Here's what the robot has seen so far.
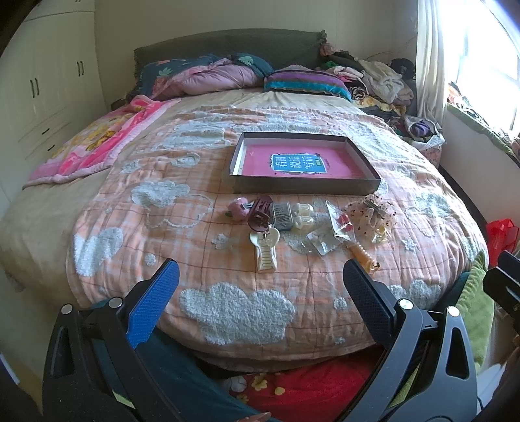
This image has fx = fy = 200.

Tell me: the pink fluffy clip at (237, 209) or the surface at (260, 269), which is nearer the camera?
the surface at (260, 269)
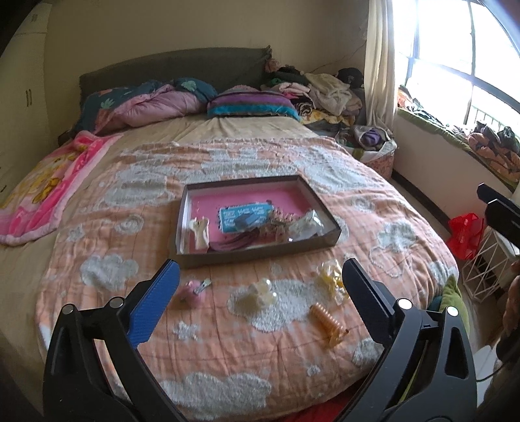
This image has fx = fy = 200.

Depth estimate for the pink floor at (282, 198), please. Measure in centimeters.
49.8cm
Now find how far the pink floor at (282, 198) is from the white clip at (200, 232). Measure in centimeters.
23.2cm
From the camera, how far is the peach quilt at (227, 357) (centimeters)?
21.2cm
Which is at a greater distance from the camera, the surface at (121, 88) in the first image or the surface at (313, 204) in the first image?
the surface at (121, 88) in the first image
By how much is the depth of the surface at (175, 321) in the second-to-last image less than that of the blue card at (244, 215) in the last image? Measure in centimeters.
16.8cm
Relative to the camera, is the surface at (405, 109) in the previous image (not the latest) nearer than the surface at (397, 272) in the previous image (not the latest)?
nope
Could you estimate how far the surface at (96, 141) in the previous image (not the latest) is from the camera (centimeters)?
66.1cm
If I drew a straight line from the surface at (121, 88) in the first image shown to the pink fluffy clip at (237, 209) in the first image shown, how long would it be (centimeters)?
280.7cm
